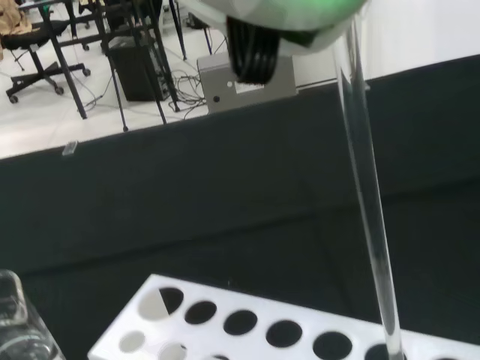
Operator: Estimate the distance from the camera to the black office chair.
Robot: 3619 millimeters
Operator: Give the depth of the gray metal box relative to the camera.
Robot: 2220 millimeters
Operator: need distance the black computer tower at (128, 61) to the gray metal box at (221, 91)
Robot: 1033 millimeters
